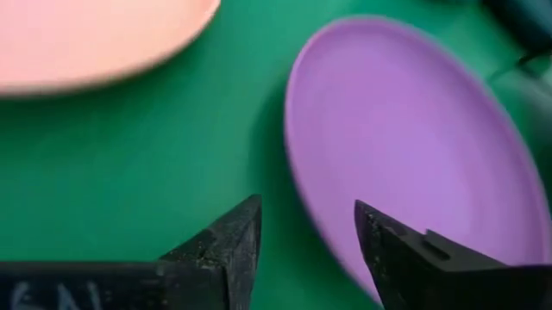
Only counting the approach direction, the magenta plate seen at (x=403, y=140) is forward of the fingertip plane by 9 cm.
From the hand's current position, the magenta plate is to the right.
